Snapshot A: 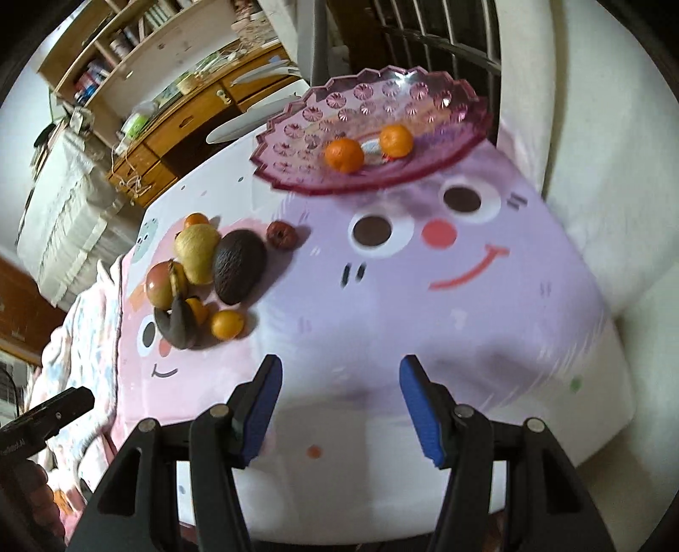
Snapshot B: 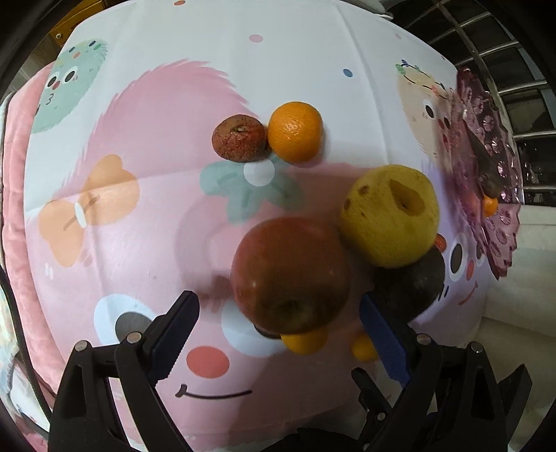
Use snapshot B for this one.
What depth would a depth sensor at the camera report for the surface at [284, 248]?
~10 cm.

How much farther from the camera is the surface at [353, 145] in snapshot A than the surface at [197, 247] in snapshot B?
12 cm.

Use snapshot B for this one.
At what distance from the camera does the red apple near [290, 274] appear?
~9 cm.

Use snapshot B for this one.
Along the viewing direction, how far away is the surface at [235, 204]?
~14 cm.

